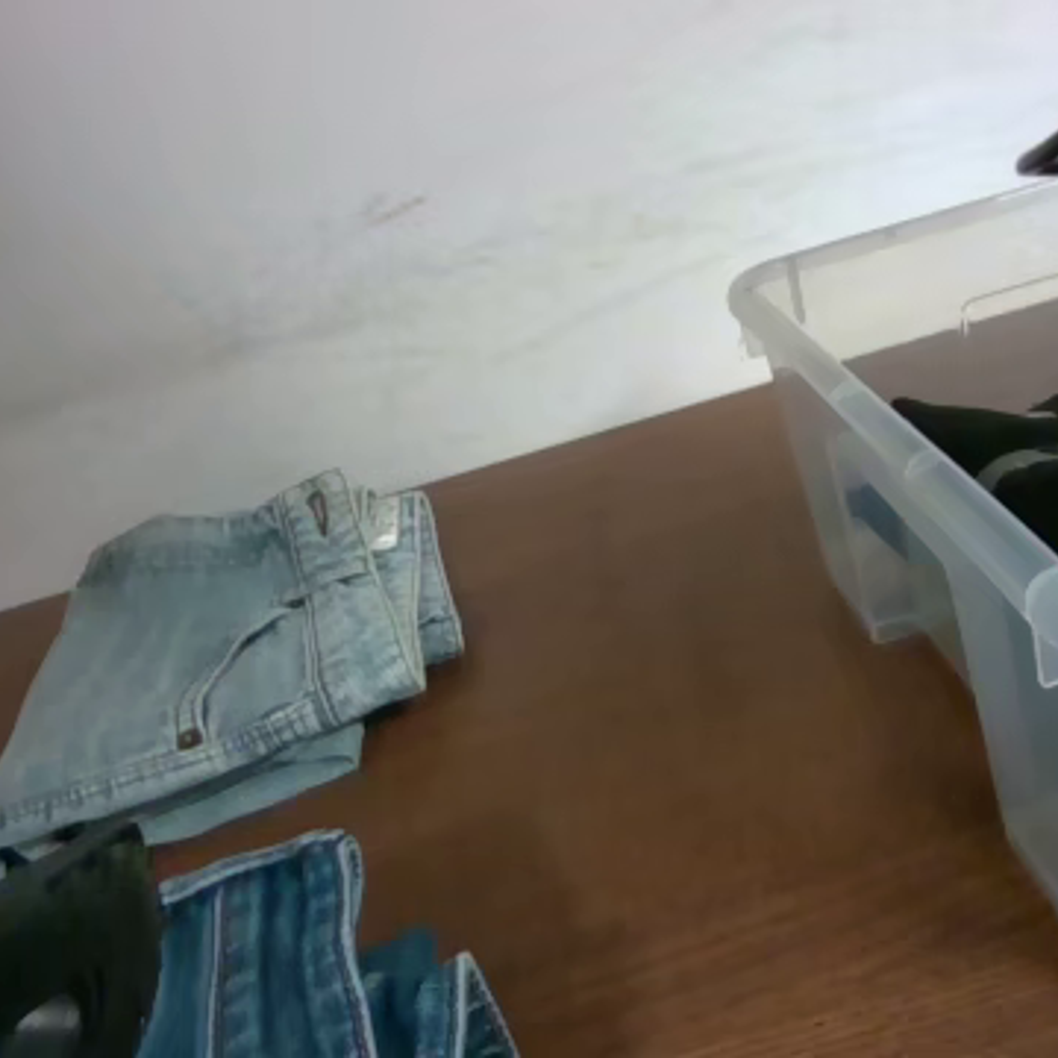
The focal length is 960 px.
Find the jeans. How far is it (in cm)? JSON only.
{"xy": [263, 621], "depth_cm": 47.1}
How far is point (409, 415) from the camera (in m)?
0.615
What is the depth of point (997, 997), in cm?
25.0
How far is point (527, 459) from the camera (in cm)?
62.7
